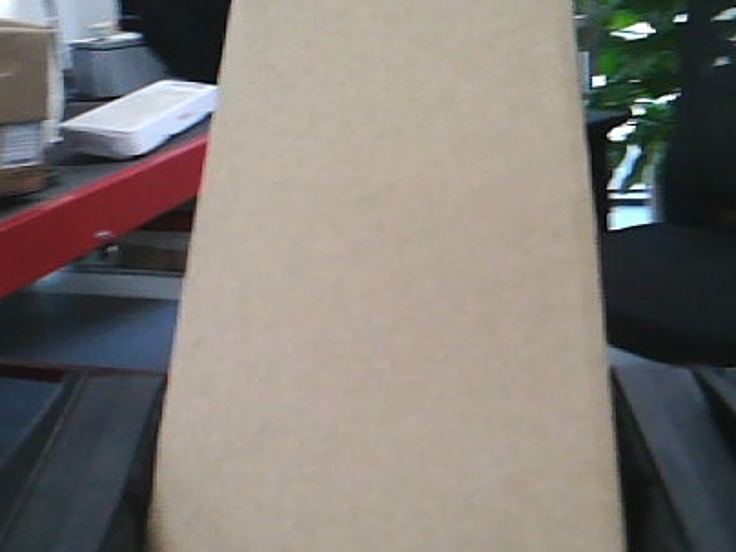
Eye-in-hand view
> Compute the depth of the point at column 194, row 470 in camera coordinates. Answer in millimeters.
91 millimeters
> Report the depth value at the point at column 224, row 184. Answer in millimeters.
98 millimeters
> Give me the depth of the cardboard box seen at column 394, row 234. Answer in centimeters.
9.5 centimeters
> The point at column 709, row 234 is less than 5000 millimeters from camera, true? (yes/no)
Yes
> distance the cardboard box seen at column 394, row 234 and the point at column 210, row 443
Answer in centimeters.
2.8 centimeters
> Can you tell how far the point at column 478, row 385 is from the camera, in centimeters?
9.1 centimeters
